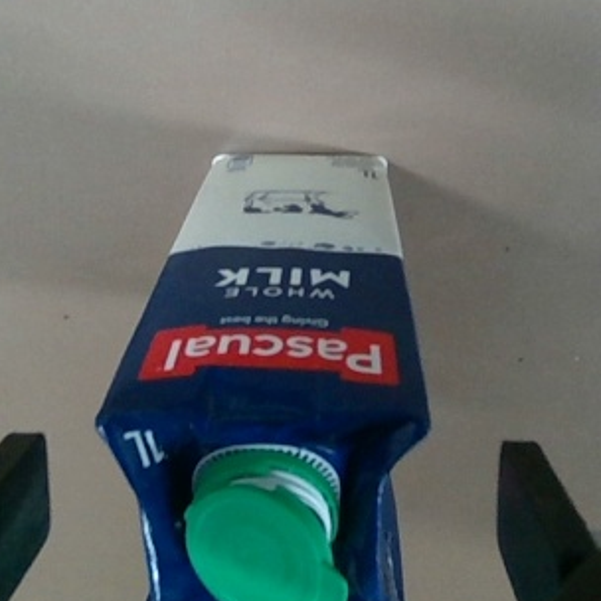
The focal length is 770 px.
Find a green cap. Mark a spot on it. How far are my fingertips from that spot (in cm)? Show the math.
Where the fingertips would meet: at (274, 482), depth ≈ 16.4 cm
Green cap: at (261, 518), depth ≈ 13.9 cm
Ahead = object depth - fingertip depth = 13.9 - 16.4 = -2.5 cm
Right of the fingertips ≈ -0.1 cm
Down from the fingertips ≈ -0.3 cm
Total distance = √(ahead² + right² + down²) = √((-2.5)² + (-0.1)² + (-0.3)²) = 2.5 cm
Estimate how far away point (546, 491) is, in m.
0.128
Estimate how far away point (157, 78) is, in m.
0.321
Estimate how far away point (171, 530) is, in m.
0.150
